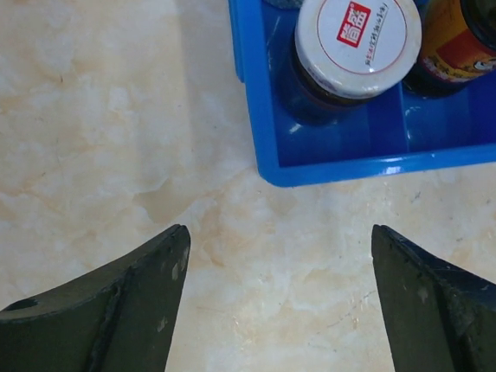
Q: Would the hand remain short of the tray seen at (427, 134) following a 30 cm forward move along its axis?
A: no
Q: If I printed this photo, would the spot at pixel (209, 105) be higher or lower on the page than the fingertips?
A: higher
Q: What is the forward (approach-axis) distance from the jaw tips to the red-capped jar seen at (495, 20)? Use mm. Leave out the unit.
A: 84
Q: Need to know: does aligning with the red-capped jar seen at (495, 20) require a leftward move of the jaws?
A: no
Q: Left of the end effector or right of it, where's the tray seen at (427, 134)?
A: right
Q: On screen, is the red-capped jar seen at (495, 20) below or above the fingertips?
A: above
